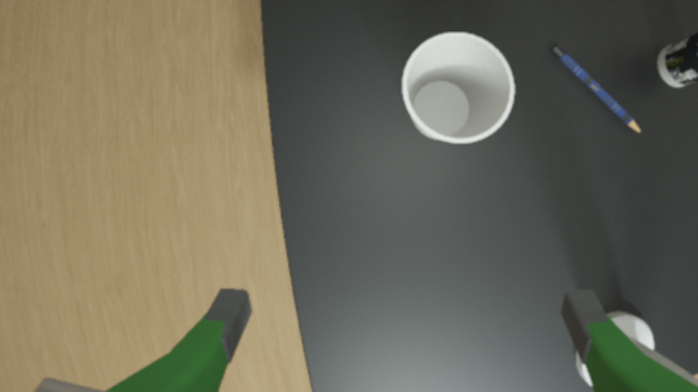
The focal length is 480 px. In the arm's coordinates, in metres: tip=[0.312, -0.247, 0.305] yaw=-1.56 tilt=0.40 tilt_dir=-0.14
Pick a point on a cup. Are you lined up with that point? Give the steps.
Cup: pixel (458, 88)
Where the gripper would land: (384, 213)
Error right in the picture ~ 0.071 m
Error up in the picture ~ 0.123 m
Picture right, in the arm's axes = (cos(yaw), sin(yaw)) = (cos(-1.56), sin(-1.56)) = (0.011, -1.000)
Picture up, in the arm's axes = (-sin(yaw), cos(yaw)) = (1.000, 0.011)
Move = error right * picture right + error up * picture up = 0.071 * (0.011, -1.000) + 0.123 * (1.000, 0.011) = (0.124, -0.070) m
Goal = tip + move = (0.312, -0.247) + (0.124, -0.070) = (0.436, -0.317) m
Distance to move = sqrt(0.124**2 + (-0.070)**2) = 0.142 m
Lined up (within 0.02 m)? 0.142 >= 0.02, so no
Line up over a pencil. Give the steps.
Pencil: pixel (594, 88)
Where the gripper would land: (384, 213)
Error right in the picture ~ 0.216 m
Error up in the picture ~ 0.130 m
Picture right, in the arm's axes = (cos(yaw), sin(yaw)) = (cos(-1.56), sin(-1.56)) = (0.011, -1.000)
Picture up, in the arm's axes = (-sin(yaw), cos(yaw)) = (1.000, 0.011)
Move = error right * picture right + error up * picture up = 0.216 * (0.011, -1.000) + 0.130 * (1.000, 0.011) = (0.132, -0.215) m
Goal = tip + move = (0.312, -0.247) + (0.132, -0.215) = (0.444, -0.462) m
Distance to move = sqrt(0.132**2 + (-0.215)**2) = 0.252 m
Lined up before moving (within 0.02 m)? 0.252 >= 0.02, so no
